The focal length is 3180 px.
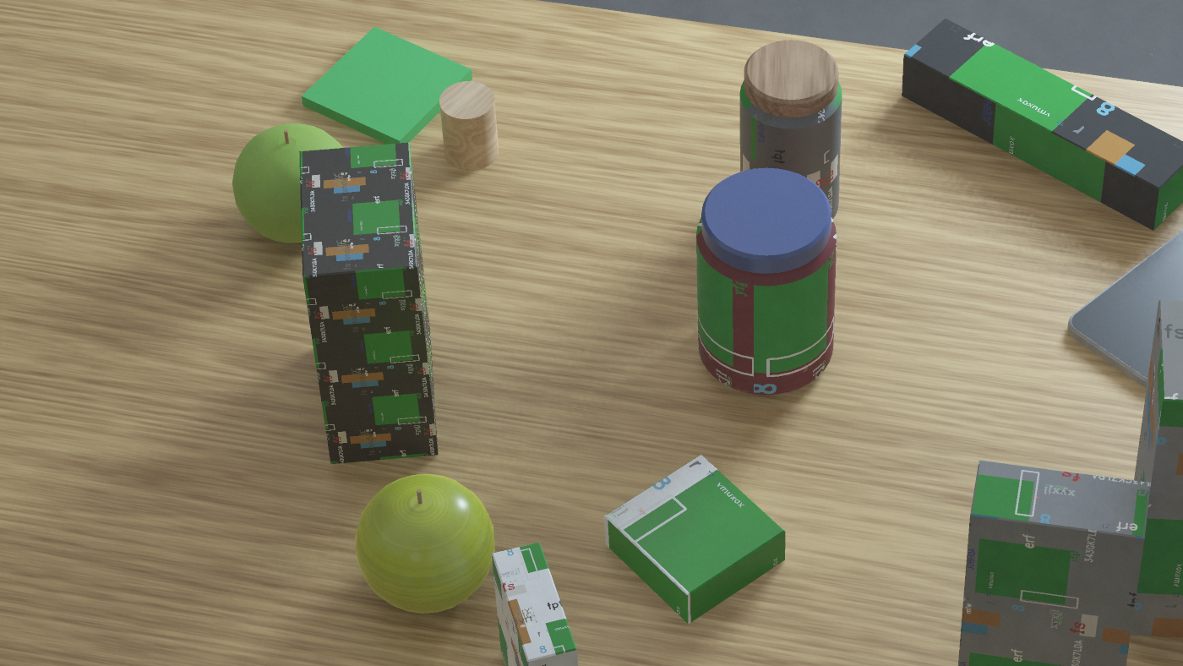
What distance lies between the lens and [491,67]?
6.971 ft

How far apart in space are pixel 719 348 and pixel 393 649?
272mm

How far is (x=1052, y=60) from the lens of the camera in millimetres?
3430

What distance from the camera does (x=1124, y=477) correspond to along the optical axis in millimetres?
1865

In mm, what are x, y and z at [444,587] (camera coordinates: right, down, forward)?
(-82, 142, 1774)

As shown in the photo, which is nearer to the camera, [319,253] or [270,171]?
[319,253]

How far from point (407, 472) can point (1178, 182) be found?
1.703ft

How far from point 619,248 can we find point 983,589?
1.412ft

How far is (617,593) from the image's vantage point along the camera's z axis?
1.820 meters

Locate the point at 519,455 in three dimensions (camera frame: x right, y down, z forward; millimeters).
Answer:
(-43, 73, 1893)

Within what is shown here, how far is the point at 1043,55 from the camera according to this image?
11.274ft

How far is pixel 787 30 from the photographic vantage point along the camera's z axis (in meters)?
3.478

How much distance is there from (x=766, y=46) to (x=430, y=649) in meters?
0.435

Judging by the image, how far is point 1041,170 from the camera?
2038mm

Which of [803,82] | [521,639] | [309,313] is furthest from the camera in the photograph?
[803,82]

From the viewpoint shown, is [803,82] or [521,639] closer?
[521,639]

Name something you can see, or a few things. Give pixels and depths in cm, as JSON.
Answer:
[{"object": "tile", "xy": [384, 87], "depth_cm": 210.2}, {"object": "cylinder", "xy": [469, 125], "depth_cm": 202.9}]

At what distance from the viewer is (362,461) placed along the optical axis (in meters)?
1.893
